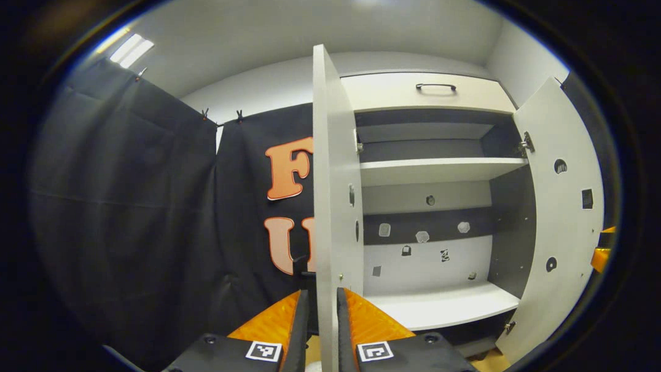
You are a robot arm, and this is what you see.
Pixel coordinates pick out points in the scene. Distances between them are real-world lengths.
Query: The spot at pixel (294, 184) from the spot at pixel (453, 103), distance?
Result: 0.652 m
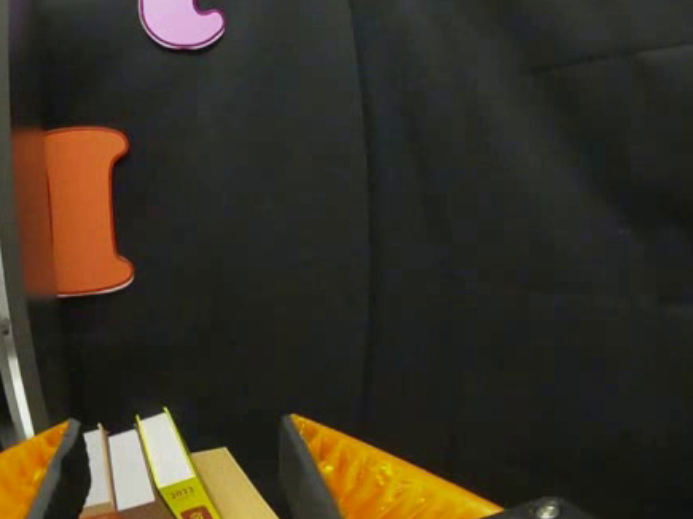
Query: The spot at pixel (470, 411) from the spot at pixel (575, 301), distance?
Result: 0.332 m
